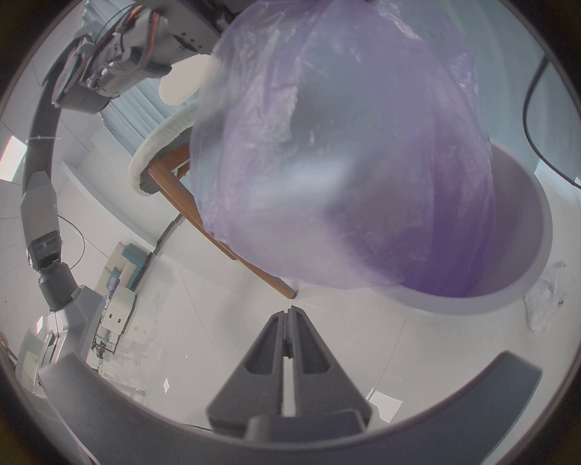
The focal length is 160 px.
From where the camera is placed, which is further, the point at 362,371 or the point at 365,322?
the point at 365,322

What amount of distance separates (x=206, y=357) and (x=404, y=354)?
19.73 inches

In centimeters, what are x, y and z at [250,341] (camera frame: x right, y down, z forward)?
(-9.8, 26.7, 33.6)

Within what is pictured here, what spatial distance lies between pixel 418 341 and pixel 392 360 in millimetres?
54

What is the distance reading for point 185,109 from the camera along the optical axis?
0.550 feet

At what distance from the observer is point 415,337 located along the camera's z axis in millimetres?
193

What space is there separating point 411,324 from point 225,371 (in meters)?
0.435

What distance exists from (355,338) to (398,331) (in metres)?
0.080

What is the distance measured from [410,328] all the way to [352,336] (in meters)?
0.107

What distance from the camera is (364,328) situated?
0.248 m

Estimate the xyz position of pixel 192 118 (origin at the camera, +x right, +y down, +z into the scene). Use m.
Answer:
(-0.144, -0.169, 0.175)

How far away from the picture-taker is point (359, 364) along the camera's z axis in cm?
20.6

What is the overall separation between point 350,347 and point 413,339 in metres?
0.113

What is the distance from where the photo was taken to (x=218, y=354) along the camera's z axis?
0.348 meters

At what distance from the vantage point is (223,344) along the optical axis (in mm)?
363

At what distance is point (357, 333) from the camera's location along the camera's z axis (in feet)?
0.810

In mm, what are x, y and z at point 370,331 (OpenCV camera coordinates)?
(146, 179, 240)

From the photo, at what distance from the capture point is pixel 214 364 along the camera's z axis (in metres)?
0.331

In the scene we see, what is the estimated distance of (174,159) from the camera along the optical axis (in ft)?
0.684
